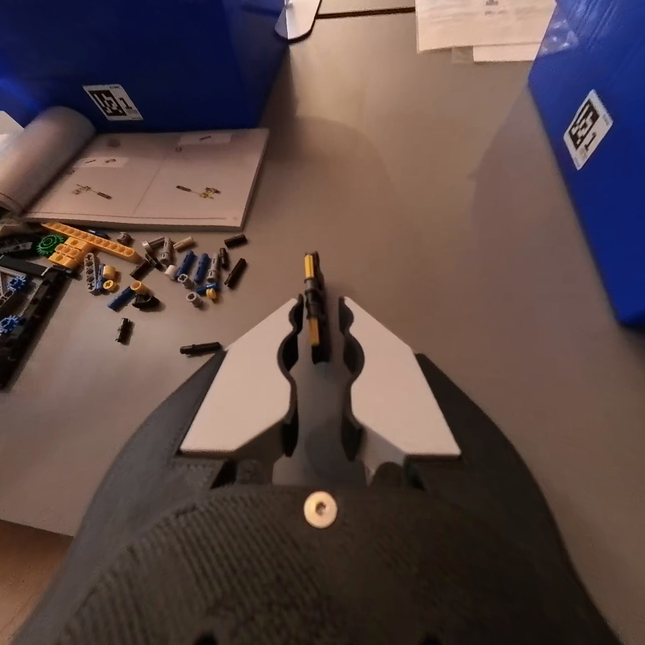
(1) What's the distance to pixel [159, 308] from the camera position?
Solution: About 189 mm.
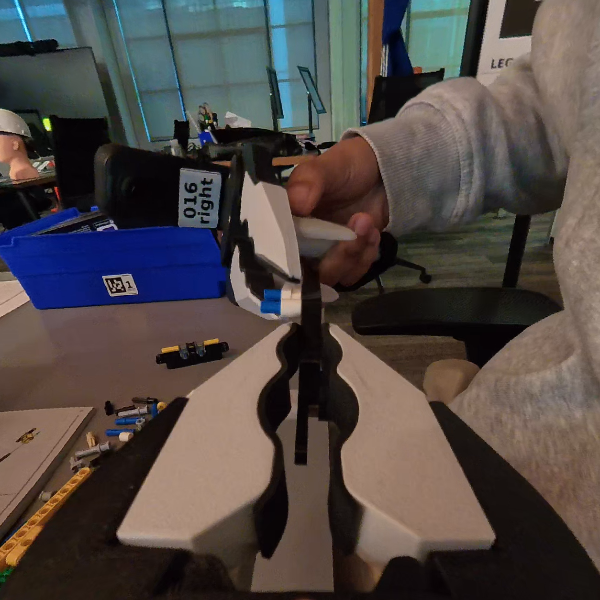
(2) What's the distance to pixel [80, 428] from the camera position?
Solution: About 302 mm.
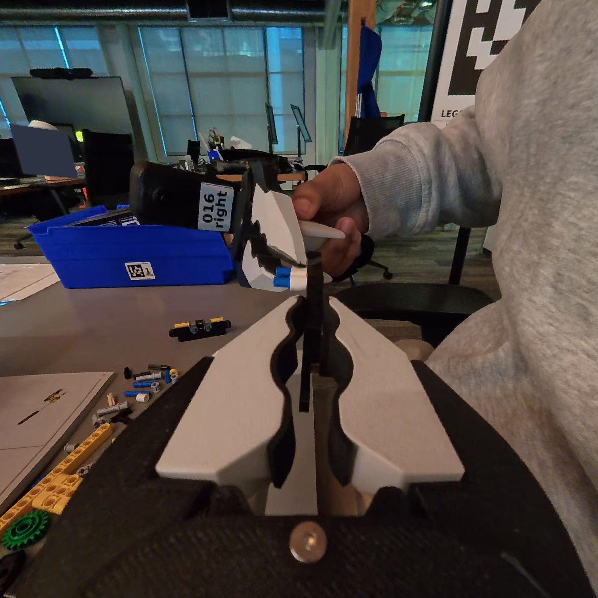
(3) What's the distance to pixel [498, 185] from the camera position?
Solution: About 295 mm.
